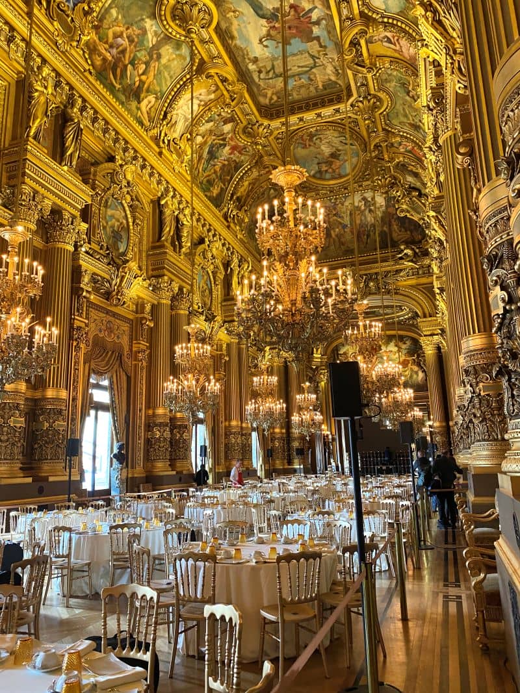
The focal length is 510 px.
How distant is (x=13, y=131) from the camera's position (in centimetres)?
1057

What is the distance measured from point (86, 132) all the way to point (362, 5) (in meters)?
7.36

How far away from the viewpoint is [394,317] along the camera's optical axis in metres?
26.3

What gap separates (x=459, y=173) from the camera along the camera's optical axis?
25.9ft

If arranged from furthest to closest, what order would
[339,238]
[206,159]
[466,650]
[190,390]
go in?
1. [339,238]
2. [206,159]
3. [190,390]
4. [466,650]

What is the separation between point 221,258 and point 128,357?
7.18 metres

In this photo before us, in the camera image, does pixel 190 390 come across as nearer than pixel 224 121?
Yes

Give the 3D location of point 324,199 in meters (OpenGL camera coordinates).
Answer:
(2.83, 6.52, -22.42)

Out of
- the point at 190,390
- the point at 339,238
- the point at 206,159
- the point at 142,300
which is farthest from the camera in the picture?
the point at 339,238

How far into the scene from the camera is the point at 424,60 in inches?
344

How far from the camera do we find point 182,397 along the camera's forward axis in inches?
431

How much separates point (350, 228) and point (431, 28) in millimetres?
17852

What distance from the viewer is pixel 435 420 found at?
2241 cm

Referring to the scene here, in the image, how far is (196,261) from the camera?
18.2m

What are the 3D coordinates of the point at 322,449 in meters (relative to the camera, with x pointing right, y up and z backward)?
(3.61, -5.95, -29.20)

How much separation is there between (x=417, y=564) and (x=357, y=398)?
15.4 ft

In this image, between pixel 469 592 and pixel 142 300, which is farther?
pixel 142 300

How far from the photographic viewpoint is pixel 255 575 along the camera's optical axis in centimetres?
459

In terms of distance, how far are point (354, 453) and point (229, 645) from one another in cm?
162

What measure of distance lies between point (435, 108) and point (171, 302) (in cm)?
1013

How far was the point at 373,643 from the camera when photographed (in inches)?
118

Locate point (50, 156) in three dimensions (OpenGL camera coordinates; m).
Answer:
(-4.67, 4.24, -11.30)
